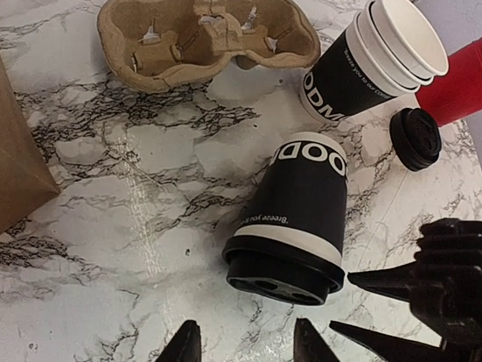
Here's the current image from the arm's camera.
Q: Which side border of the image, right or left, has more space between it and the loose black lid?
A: Left.
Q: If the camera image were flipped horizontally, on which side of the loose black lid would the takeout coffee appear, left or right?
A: Right.
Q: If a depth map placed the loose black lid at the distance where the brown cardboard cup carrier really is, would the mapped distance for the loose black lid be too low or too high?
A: Too low.
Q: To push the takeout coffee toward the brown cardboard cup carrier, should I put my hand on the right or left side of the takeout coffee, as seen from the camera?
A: Right.
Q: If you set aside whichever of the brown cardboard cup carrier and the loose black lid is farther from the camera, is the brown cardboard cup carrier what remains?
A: Yes.
